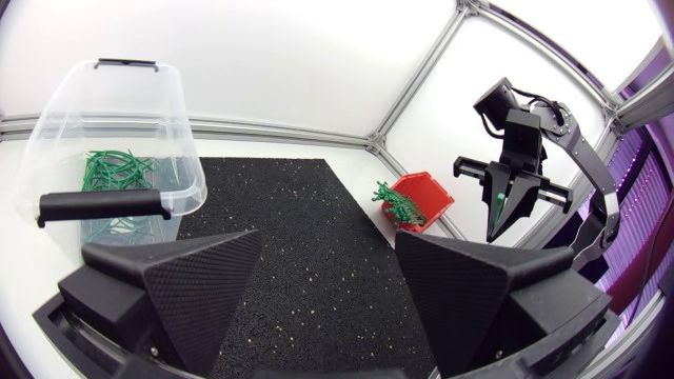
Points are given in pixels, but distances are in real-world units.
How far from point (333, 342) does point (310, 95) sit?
60.6cm

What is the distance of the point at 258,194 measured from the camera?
0.456m

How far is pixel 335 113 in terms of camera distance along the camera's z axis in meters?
0.777

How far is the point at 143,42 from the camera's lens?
30.4 cm

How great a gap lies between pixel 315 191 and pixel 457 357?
1.720 feet

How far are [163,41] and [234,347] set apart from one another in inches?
20.57

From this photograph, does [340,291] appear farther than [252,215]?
No

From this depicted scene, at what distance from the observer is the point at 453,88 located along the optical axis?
76.5cm

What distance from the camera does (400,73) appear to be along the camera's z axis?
802 millimetres

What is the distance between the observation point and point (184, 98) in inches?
17.74

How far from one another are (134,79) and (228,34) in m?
0.222

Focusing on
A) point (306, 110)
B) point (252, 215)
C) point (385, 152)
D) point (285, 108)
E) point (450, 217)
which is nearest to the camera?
point (252, 215)

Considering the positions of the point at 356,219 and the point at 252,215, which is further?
the point at 356,219

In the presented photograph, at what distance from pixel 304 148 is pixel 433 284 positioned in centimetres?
67.3

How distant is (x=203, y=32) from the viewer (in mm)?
371

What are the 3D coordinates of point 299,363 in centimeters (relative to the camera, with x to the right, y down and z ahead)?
(-3.7, 25.4, 24.0)

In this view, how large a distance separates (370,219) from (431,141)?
452 millimetres

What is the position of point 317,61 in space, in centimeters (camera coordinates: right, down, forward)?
(-2.6, -29.4, 58.8)

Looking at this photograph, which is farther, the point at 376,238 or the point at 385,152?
the point at 385,152

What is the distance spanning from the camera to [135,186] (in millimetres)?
289

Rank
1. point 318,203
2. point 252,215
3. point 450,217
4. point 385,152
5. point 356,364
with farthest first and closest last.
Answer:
point 385,152, point 450,217, point 318,203, point 252,215, point 356,364

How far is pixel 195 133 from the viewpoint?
1.601 ft

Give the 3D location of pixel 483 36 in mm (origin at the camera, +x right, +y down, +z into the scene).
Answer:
(587, -509, 646)
